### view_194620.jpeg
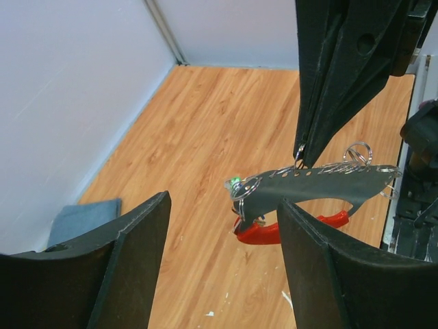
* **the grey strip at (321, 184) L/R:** right
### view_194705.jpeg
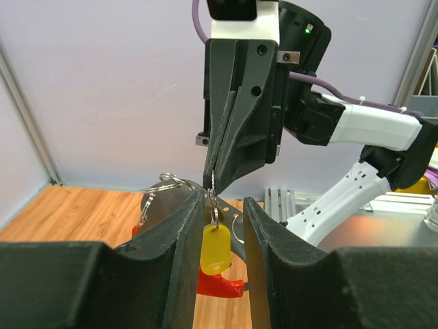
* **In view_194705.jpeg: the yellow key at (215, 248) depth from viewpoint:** 17.7 cm
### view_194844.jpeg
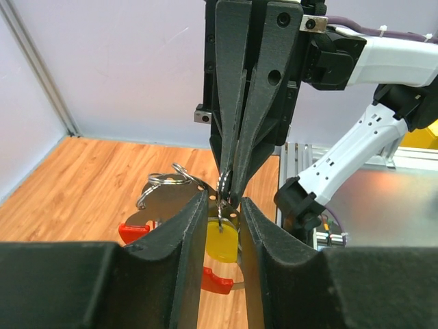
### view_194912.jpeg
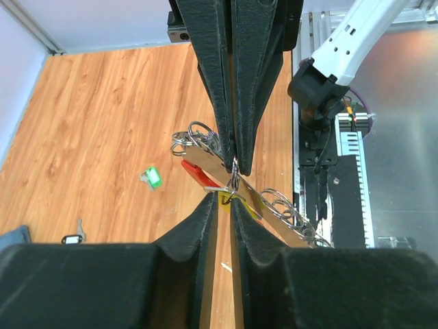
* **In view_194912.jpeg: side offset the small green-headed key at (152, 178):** left 15.4 cm
